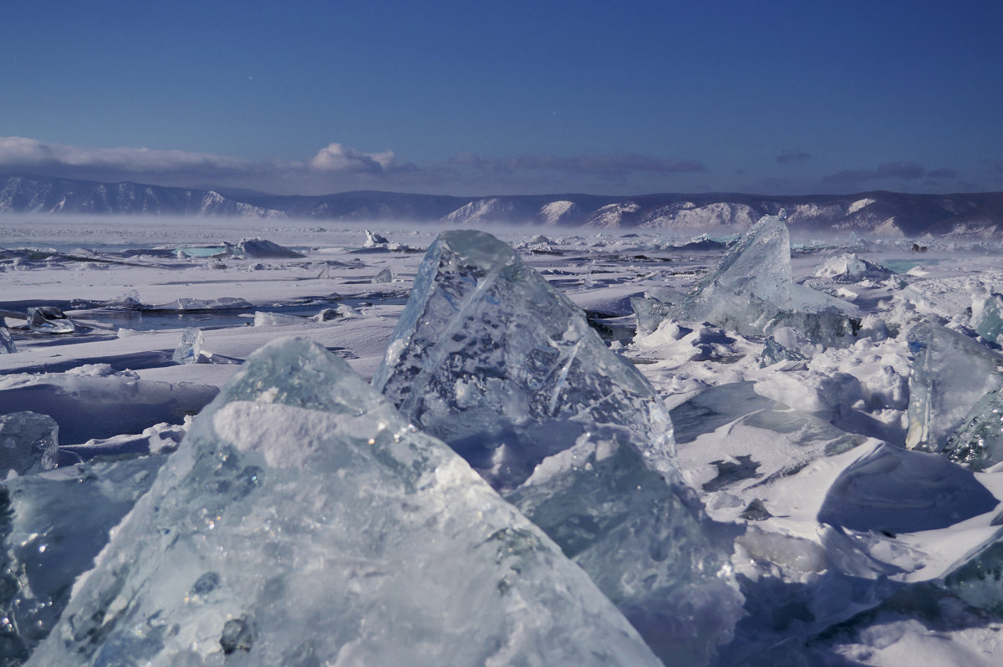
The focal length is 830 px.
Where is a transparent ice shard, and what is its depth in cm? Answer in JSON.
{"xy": [753, 284], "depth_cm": 495.2}
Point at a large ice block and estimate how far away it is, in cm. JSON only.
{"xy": [511, 365], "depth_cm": 197.8}
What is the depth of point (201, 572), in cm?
149.7
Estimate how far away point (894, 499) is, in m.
2.233
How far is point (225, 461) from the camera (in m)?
1.555
